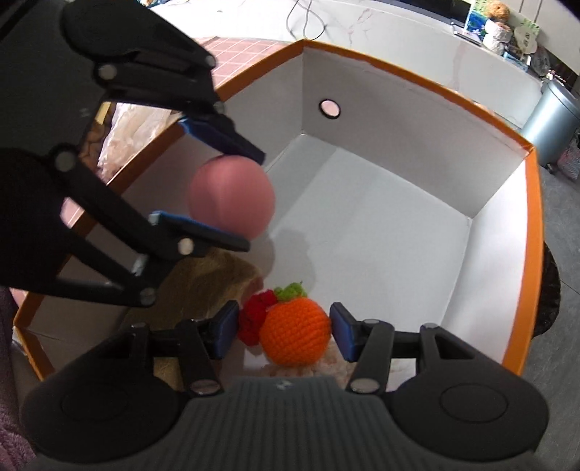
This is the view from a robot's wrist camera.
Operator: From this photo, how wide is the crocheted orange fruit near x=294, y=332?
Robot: In reality, the crocheted orange fruit near x=294, y=332 is 1.2 inches wide.
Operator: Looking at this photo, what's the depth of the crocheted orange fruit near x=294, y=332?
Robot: The distance from the camera to the crocheted orange fruit near x=294, y=332 is 4.2 inches.
